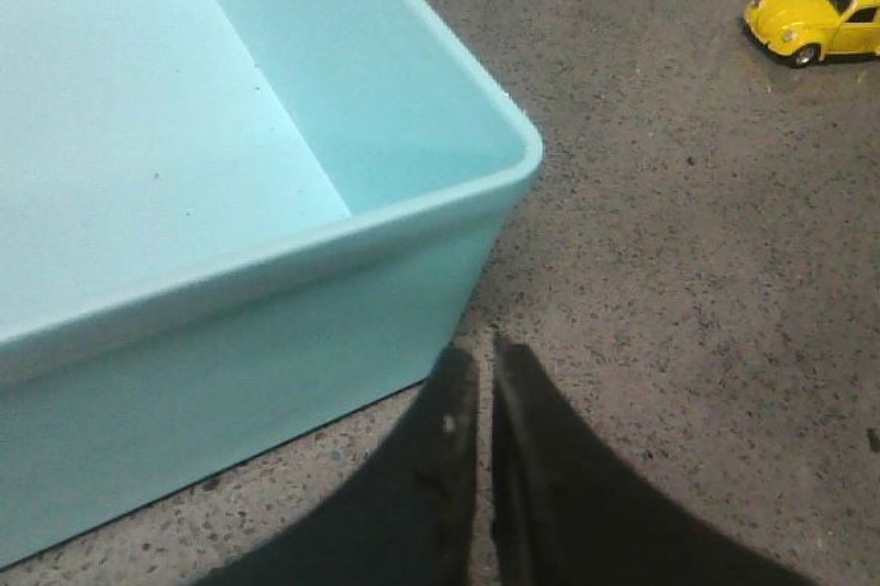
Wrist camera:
How far does the TCP still need to travel forward to reach the level of the car near (845,11) in millimetres? Roughly is fine. Digits only.
Answer: 328
vertical offset, wrist-cam image, gripper line to the car near (845,11)
Give it in millimetres. Roughly is fine. Digits only. Positive means down.
Answer: -36
Is the gripper to the left of the car near (845,11) in the image? Return a boolean.
Answer: True
What advance is still needed to bring the fingertips level with the blue box near (264,171) in millimetres? Roughly is fine. Digits only.
Answer: 177
Is the blue box near (264,171) rightward of where the gripper currently is? Return a boolean.
Answer: False
